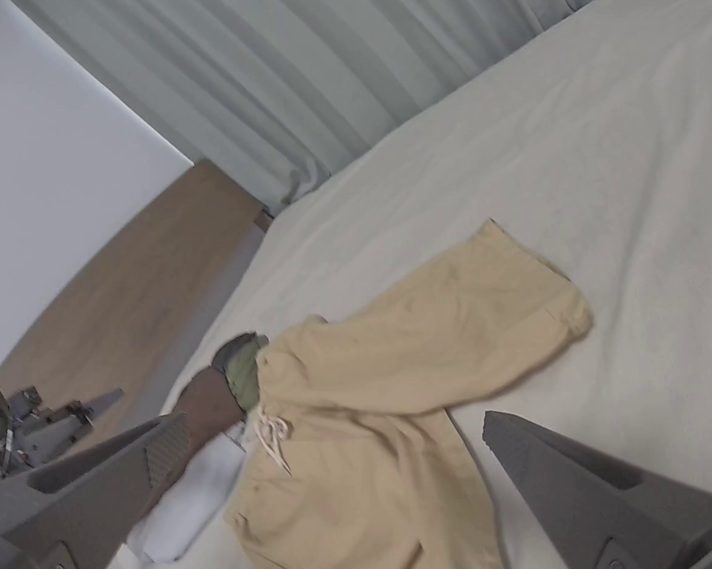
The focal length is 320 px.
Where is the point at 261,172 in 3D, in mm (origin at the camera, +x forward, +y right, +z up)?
(1337, -424, 501)

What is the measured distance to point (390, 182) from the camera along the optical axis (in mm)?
785

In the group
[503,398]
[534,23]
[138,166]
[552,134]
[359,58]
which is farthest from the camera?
[138,166]

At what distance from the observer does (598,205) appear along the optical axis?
29.0cm

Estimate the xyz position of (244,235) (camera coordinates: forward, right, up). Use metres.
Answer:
(1.379, -0.507, 0.220)

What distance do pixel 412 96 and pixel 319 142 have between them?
0.431 m

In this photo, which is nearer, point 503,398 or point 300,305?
point 503,398

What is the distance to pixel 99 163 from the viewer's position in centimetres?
102.8

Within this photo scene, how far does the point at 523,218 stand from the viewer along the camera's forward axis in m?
0.368

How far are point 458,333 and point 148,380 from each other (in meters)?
1.002

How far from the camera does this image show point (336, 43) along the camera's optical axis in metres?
0.928

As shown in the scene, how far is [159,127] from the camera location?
121.8cm

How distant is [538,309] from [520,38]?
3.515 ft

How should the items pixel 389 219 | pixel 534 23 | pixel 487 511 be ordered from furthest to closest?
pixel 534 23 → pixel 389 219 → pixel 487 511

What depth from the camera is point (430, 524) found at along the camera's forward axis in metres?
0.199

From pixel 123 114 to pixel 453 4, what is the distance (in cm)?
149.0

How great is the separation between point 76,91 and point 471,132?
5.541ft

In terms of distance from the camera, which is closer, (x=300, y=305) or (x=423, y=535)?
(x=423, y=535)

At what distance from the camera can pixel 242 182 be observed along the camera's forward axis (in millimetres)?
1369

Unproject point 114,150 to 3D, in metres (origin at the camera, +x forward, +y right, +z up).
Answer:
(1.093, -1.061, 0.577)

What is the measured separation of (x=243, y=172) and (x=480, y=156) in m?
1.129

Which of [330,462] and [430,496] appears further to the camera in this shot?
[330,462]

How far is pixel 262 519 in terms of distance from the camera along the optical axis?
32.8 centimetres
